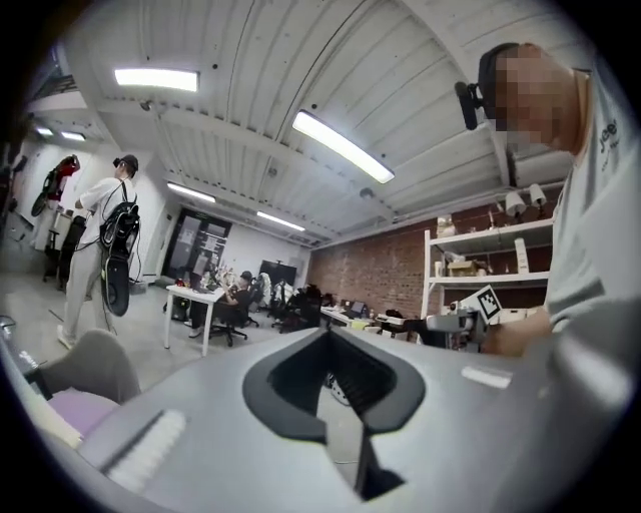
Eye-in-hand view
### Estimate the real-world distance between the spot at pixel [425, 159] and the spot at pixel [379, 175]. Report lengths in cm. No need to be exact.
About 74 cm

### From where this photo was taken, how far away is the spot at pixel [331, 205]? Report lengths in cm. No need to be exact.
About 320 cm

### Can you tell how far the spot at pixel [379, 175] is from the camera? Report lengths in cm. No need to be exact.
About 159 cm

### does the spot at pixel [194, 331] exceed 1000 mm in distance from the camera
Yep

